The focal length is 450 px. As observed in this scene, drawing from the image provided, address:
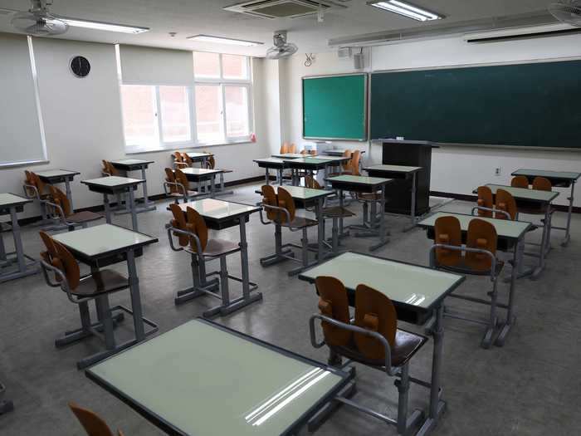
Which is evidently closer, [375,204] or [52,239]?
[52,239]

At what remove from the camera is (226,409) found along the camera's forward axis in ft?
4.43

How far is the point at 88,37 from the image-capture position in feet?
22.8

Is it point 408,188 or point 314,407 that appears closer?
point 314,407

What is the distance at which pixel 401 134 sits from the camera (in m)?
8.45

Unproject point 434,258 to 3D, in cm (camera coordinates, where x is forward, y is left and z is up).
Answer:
(329, -104, -29)

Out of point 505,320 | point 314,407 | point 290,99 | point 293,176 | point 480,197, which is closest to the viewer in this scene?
point 314,407

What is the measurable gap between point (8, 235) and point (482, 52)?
770 centimetres

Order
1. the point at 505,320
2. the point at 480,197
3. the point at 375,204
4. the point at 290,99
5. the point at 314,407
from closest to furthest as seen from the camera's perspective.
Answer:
1. the point at 314,407
2. the point at 505,320
3. the point at 480,197
4. the point at 375,204
5. the point at 290,99

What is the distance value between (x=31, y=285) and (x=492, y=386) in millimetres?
4191

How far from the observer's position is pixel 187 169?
759cm

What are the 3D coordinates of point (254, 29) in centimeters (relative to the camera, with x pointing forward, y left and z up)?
(640, 51, 265)

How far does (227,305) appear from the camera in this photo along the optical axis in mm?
3773

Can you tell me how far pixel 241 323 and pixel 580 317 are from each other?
8.66 ft

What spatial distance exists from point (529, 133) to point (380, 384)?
5.96 meters

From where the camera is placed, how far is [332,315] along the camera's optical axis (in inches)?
82.0

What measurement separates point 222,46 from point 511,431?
24.9ft

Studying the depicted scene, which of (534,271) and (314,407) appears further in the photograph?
(534,271)

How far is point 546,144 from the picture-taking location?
7027mm

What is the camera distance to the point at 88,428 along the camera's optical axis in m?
1.22

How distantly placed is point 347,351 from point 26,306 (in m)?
3.20

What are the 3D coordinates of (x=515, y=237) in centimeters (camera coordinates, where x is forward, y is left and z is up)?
(303, -150, -13)

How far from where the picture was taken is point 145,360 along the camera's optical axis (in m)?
1.63
